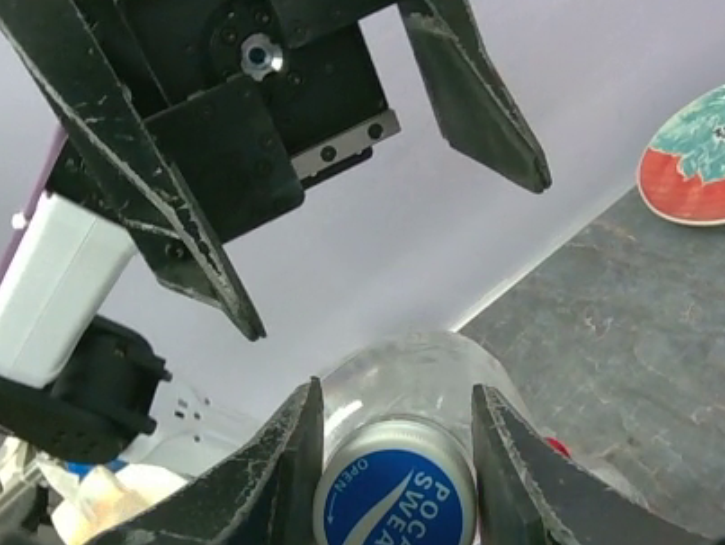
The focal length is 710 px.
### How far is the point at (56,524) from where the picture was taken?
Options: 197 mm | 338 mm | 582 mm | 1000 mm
1000 mm

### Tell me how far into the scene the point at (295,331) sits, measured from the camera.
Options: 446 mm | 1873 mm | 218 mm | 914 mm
914 mm

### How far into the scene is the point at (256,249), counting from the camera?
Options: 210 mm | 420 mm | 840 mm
840 mm

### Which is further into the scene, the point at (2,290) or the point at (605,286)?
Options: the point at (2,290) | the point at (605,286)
the point at (605,286)

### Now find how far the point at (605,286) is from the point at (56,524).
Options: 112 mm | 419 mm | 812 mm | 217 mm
812 mm

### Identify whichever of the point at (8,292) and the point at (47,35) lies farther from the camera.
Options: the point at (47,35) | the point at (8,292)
the point at (8,292)

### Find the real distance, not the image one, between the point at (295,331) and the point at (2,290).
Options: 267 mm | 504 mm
504 mm

